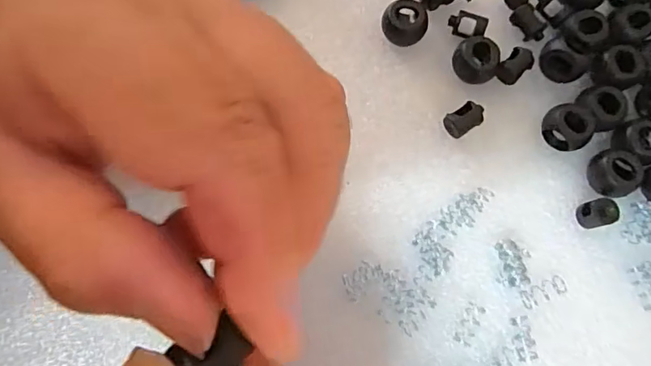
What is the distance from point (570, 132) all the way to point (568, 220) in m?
0.033

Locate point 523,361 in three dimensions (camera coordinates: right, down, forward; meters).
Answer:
(0.069, 0.062, 0.173)

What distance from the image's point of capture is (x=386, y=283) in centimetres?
17.7

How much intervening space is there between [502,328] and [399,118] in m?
0.087

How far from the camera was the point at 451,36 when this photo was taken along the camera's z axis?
20.0 cm

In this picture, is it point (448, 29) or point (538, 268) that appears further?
point (448, 29)

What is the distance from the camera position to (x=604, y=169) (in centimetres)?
18.4

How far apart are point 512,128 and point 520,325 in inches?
2.98

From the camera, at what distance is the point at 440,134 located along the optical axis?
0.194 m

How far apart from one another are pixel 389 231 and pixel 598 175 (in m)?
0.082

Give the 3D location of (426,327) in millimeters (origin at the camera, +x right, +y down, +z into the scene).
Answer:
(36, 51, 175)

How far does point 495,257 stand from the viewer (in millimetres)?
180

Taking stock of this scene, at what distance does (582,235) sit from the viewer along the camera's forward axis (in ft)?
0.608

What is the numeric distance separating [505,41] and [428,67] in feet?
0.116

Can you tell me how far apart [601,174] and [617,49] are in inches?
1.94

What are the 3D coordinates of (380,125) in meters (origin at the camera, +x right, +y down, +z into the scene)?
(0.022, -0.023, 0.196)

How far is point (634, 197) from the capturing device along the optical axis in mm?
184

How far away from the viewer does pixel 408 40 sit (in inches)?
7.77

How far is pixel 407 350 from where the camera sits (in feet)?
0.568
